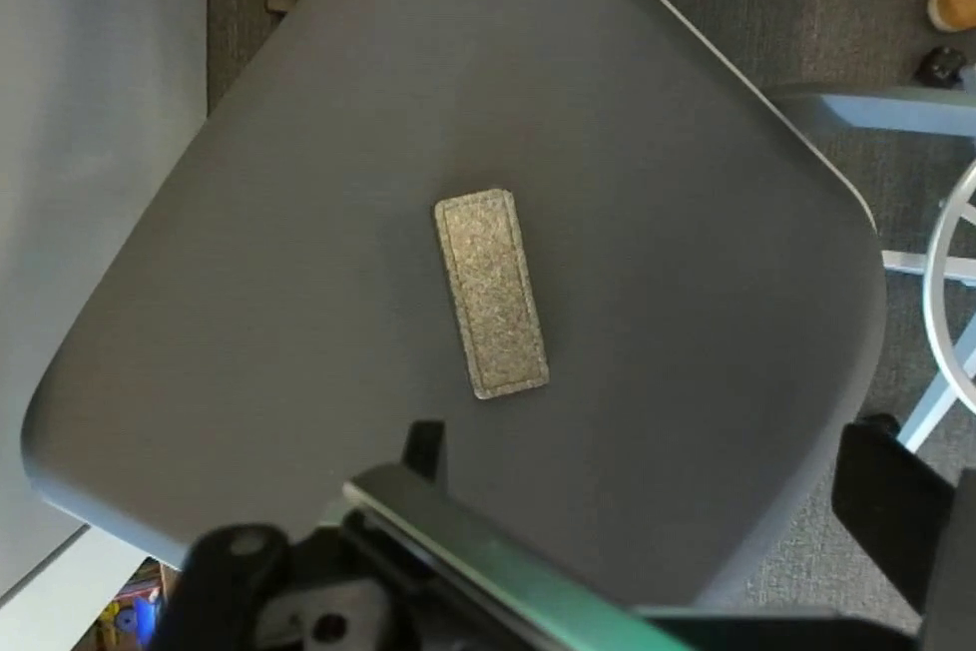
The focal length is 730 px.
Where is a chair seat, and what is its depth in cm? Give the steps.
Location: (312, 281)
Edge pixels: (123, 247), (884, 315)
Span in pixels = sqrt((884 - 123)^2 + (315 - 247)^2) = 764 px
Real span: about 50.9 cm
Depth = focal length * real span / span in pixels = 730 * 50.9 / 764 = 48.6 cm
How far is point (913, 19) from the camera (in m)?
1.193
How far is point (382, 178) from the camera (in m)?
0.461
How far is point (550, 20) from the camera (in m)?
0.450
